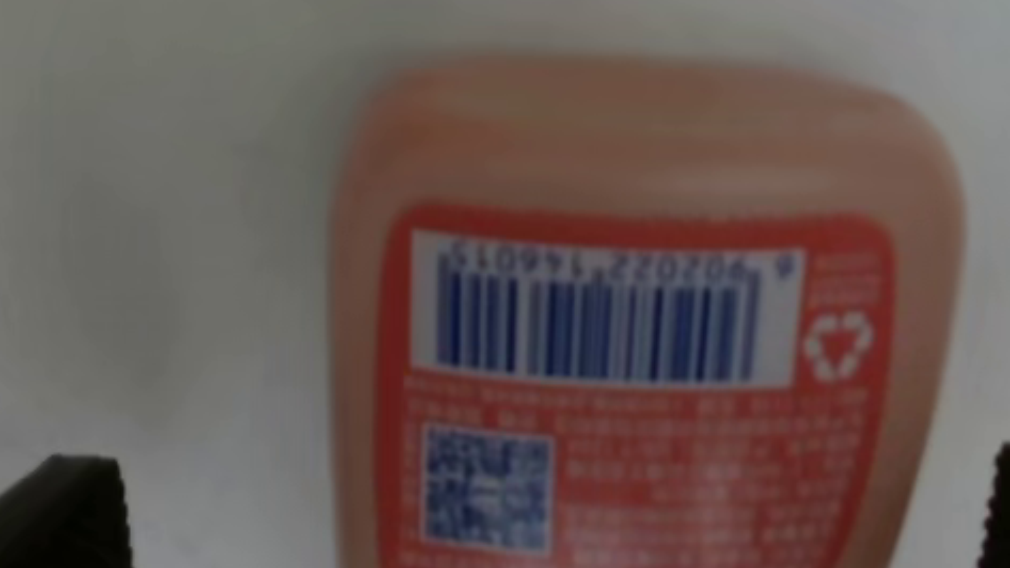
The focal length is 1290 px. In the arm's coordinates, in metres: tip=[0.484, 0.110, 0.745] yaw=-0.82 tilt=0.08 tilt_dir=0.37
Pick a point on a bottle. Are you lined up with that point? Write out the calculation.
Bottle: pixel (645, 364)
Where the gripper would land: (552, 494)
Error right in the image: about 0.007 m
Error up in the image: about 0.022 m
Image right, in the arm's axes = (cos(yaw), sin(yaw)) = (cos(-0.82), sin(-0.82)) = (0.682, -0.731)
Image up, in the arm's axes = (-sin(yaw), cos(yaw)) = (0.731, 0.682)
Move = error right * image right + error up * image up = 0.007 * (0.682, -0.731) + 0.022 * (0.731, 0.682) = (0.021, 0.010) m
Target = tip + move = (0.484, 0.110) + (0.021, 0.010) = (0.505, 0.120) m
Distance to move = sqrt(0.021^2 + 0.010^2) = 0.023 m
Lined up (within 0.02 m)? 0.023 >= 0.02, so no
